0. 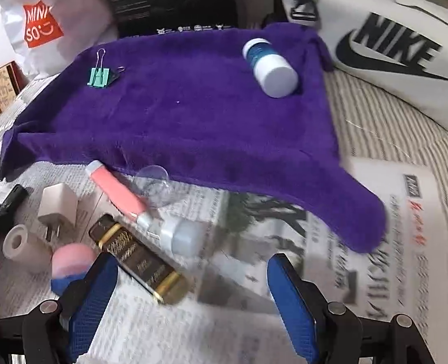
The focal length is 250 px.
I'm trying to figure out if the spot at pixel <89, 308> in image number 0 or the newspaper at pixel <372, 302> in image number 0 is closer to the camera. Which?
The spot at pixel <89, 308> in image number 0.
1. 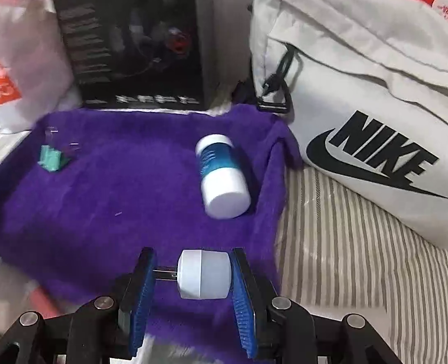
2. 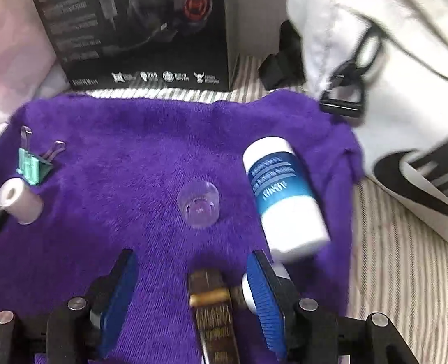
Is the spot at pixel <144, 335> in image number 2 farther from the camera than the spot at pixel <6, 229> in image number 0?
No.
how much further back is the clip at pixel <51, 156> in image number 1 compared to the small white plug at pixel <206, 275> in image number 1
Approx. 15.3 centimetres.
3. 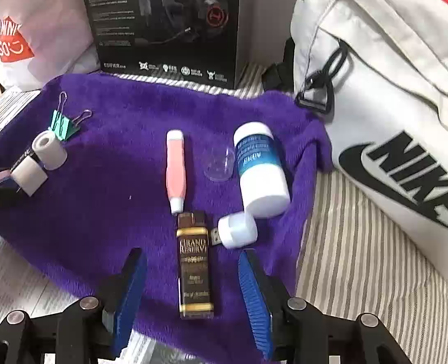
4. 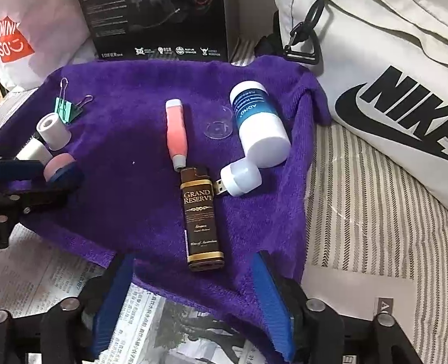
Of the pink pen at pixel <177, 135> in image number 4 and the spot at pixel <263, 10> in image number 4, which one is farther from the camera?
The spot at pixel <263, 10> in image number 4.
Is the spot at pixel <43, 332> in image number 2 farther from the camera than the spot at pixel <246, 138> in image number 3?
No.
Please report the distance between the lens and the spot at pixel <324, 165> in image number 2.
Approx. 16.5 centimetres.
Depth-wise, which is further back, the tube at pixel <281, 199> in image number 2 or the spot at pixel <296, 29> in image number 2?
The spot at pixel <296, 29> in image number 2.
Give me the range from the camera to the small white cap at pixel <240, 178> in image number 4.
Approx. 17.0 centimetres.
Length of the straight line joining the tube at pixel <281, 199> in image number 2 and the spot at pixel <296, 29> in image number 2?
Approx. 18.1 centimetres.
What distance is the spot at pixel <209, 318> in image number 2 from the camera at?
Approx. 12.5 centimetres.
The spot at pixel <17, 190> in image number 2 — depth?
Approx. 15.3 centimetres.
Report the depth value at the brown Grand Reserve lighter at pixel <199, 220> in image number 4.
Approx. 16.6 centimetres.
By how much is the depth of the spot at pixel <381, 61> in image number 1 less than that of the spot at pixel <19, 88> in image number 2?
5.4 centimetres.
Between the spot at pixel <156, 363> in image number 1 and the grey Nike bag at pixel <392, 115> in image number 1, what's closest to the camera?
The spot at pixel <156, 363> in image number 1.
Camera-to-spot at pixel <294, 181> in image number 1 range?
Approx. 25.2 centimetres.
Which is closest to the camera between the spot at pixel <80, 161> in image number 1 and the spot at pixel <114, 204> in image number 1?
The spot at pixel <114, 204> in image number 1.
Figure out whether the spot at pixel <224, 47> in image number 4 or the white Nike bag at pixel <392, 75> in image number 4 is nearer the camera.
The white Nike bag at pixel <392, 75> in image number 4.
